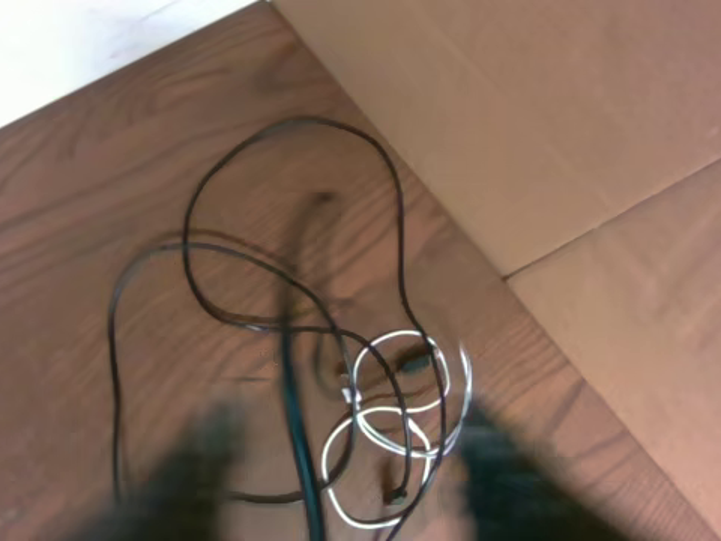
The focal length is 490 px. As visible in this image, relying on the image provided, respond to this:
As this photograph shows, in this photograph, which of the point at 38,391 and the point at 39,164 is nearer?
the point at 38,391

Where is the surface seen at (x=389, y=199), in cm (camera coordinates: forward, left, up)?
(51.2, -3.0, 7.4)

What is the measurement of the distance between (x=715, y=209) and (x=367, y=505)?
0.341 meters

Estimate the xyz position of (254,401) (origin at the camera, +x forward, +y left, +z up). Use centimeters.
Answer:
(43.0, 9.5, -11.7)

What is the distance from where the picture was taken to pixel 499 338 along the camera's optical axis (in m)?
0.491

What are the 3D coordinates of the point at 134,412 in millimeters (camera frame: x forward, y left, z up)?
(408, 194, -122)

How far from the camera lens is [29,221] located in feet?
1.427

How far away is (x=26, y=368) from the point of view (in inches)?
15.79

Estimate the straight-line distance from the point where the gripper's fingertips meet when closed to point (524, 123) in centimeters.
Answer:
32.9

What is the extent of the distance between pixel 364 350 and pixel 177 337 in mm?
171

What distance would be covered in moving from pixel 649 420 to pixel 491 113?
0.316m

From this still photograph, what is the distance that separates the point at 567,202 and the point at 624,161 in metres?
0.060

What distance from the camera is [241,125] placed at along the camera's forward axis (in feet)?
1.652

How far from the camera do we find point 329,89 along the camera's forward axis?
535 millimetres

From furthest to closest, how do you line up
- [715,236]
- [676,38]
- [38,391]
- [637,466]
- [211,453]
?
1. [637,466]
2. [38,391]
3. [715,236]
4. [676,38]
5. [211,453]

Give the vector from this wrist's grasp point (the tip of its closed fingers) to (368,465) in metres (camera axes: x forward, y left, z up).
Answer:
(0.338, -0.012, -0.138)

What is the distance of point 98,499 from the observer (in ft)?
1.264

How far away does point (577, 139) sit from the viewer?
1.107ft

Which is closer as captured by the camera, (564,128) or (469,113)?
(564,128)

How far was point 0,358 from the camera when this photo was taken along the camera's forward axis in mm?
399

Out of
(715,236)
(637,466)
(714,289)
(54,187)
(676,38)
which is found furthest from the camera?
(637,466)

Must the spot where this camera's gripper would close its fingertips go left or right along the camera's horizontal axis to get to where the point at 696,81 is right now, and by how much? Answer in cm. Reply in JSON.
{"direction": "right", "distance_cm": 18.2}

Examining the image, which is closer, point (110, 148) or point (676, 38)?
point (676, 38)

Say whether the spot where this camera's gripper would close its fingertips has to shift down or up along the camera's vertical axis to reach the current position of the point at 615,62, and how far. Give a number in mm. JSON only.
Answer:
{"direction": "up", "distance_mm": 155}

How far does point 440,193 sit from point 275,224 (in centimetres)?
16.9

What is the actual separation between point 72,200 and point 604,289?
48.2 cm

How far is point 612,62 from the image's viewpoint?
289 mm
